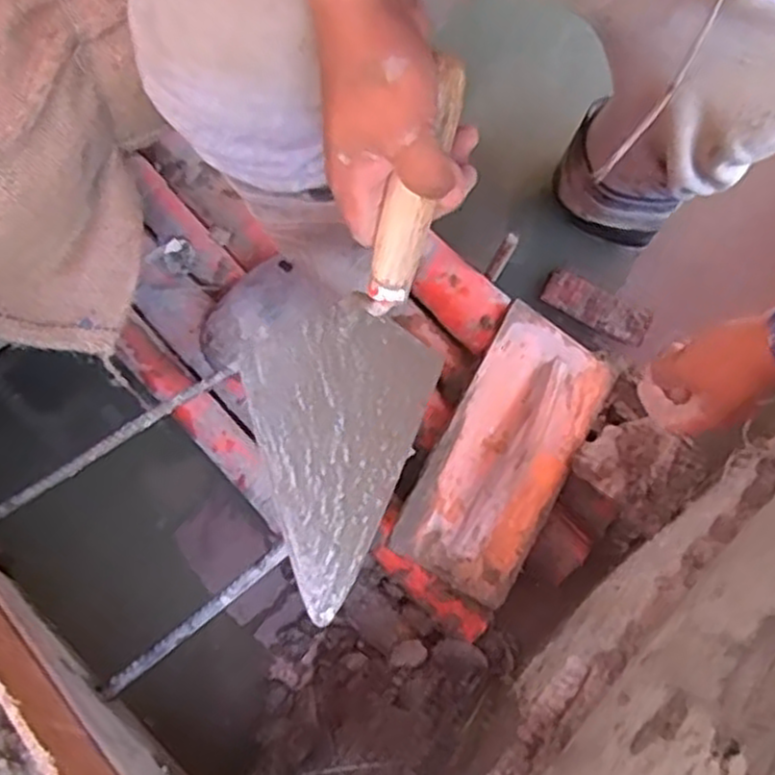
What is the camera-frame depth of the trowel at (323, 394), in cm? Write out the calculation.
Opposite edges: (452, 58), (320, 626)
Real span across the view ≈ 39.5 cm
Apparent span = sqrt((452 - 320)^2 + (626 - 58)^2) = 583 px
Focal length ≈ 770 px
Depth = focal length * real span / apparent span = 770 * 39.5 / 583 = 52.2 cm
